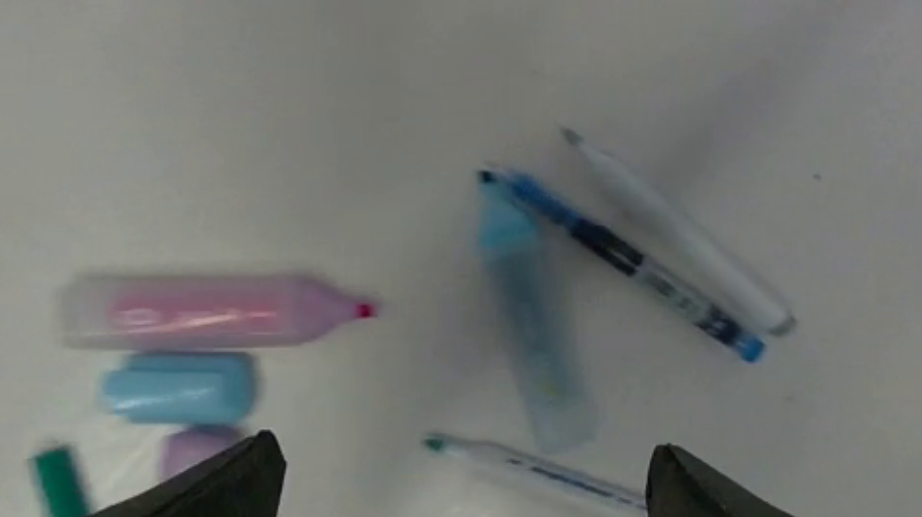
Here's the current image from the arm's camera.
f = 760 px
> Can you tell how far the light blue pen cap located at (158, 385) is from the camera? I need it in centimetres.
Around 25cm.
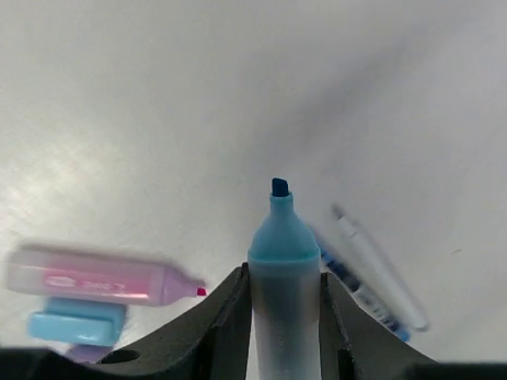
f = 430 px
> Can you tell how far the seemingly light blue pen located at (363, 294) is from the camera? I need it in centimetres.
Around 27cm.
